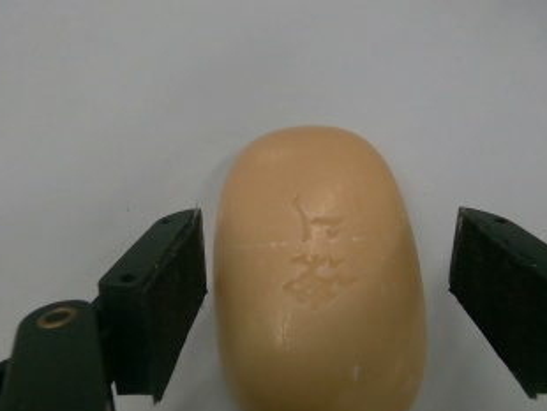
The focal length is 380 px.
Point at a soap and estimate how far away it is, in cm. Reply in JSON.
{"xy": [318, 297], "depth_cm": 9.5}
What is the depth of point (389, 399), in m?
0.091
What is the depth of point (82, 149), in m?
0.145
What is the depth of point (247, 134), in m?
0.145
